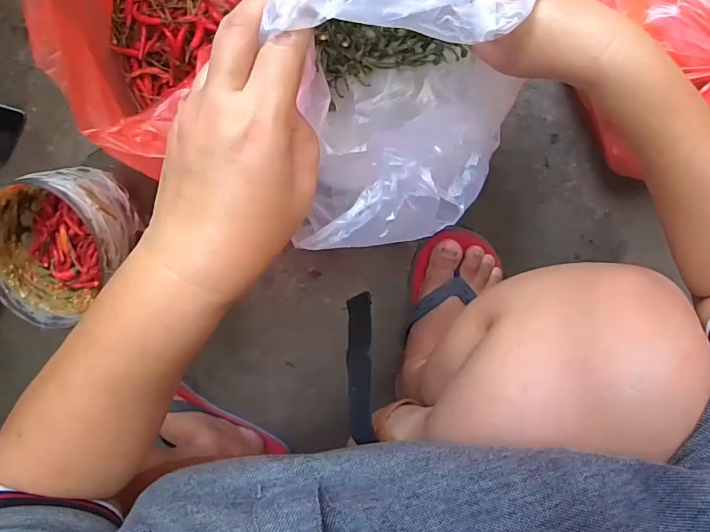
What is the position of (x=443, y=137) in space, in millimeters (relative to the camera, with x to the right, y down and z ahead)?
(57, -78, 298)

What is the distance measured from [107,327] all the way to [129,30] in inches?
14.39

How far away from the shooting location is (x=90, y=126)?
26.1 cm

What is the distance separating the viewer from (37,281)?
40.4cm

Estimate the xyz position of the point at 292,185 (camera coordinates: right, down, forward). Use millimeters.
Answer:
(-27, -35, 211)

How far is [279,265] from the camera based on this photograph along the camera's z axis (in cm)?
55.7

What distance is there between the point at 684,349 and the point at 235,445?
0.523 metres

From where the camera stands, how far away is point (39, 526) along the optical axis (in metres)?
0.186

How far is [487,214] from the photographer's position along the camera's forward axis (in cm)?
53.3

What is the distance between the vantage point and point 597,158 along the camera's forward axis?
508 mm

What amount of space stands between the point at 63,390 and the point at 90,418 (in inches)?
0.80

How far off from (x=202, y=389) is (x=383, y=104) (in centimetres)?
45.5

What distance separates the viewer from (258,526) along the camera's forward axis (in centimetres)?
18.5

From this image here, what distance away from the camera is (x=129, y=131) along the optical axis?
0.869 feet

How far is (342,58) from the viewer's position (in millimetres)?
393

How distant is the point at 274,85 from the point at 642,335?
0.658ft

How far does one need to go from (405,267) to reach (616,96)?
0.349 m

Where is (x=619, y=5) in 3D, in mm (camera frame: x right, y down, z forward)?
(244, -214, 344)
